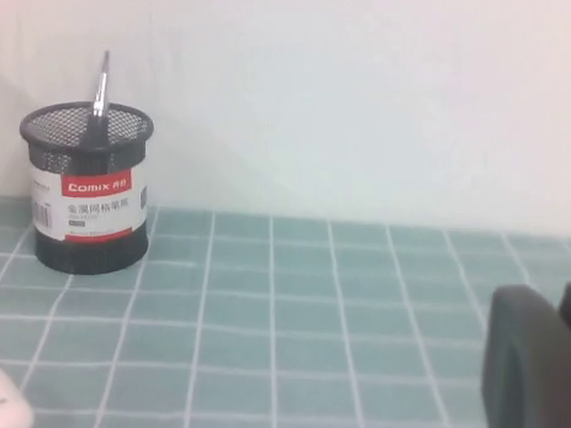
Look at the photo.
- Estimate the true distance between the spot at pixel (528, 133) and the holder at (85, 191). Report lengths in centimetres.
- About 33.7 cm apart.
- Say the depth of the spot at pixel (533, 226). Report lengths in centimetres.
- Its depth is about 61.9 cm.
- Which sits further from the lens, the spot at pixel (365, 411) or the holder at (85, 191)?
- Looks like the holder at (85, 191).
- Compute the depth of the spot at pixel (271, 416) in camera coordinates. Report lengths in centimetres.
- It's roughly 41.0 cm from the lens.
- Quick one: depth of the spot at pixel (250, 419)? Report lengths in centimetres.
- About 40.6 cm.
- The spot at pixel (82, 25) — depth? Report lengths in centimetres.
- It's about 55.5 cm away.
